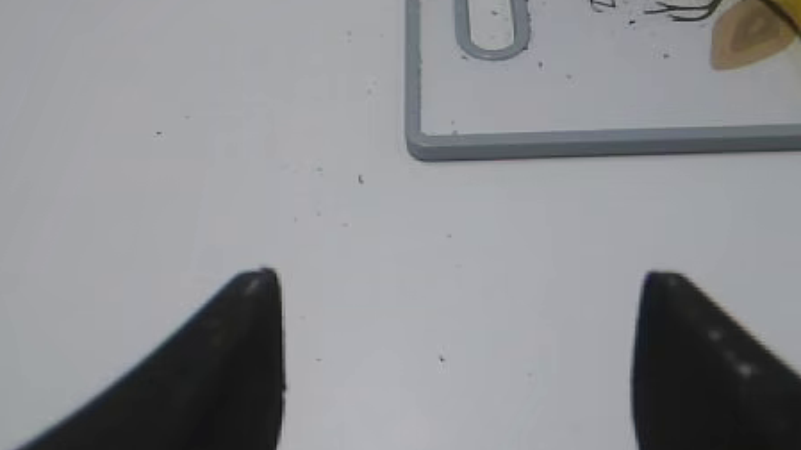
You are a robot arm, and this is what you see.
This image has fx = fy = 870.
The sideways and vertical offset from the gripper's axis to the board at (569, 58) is 6.3 centimetres right and 6.6 centimetres down.
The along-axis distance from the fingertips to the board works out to 33.7 centimetres.
